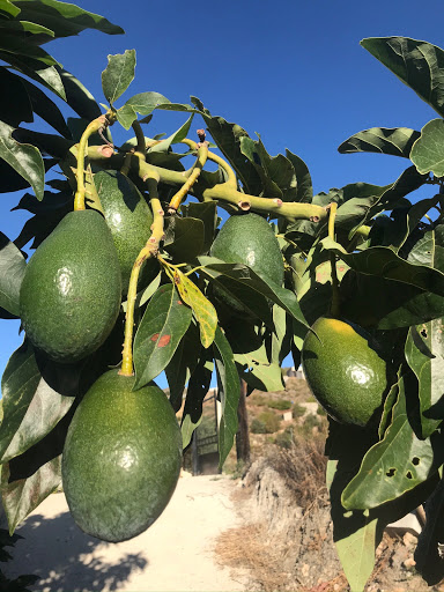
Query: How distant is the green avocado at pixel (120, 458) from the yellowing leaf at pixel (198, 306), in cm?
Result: 12
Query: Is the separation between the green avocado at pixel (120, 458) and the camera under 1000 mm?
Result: yes
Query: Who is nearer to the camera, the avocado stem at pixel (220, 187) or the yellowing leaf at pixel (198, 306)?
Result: yellowing leaf
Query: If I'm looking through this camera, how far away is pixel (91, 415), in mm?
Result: 529
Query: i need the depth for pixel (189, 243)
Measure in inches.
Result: 23
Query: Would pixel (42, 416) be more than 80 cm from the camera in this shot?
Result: no
